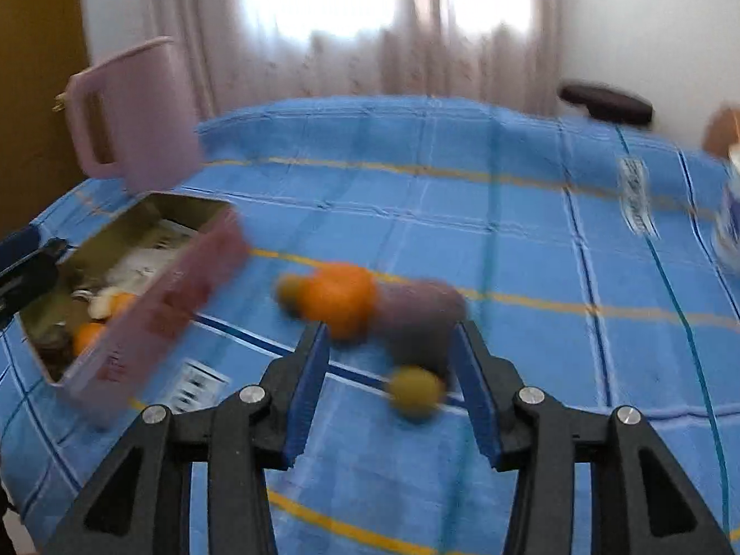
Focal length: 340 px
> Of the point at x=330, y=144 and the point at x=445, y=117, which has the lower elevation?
The point at x=330, y=144 is lower.
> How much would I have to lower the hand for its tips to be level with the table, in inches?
I'd estimate 2.2 inches.
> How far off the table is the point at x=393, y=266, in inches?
Its height is 0.0 inches.
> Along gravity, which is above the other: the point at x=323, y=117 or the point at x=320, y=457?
The point at x=323, y=117 is higher.
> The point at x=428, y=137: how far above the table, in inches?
Its height is 1.2 inches.
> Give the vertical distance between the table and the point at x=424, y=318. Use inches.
It's 1.5 inches up.
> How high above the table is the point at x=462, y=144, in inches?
It's 1.1 inches up.
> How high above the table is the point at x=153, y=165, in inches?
It's 1.4 inches up.
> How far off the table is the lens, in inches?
It's 6.5 inches up.
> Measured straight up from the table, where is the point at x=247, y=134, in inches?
It's 1.1 inches up.
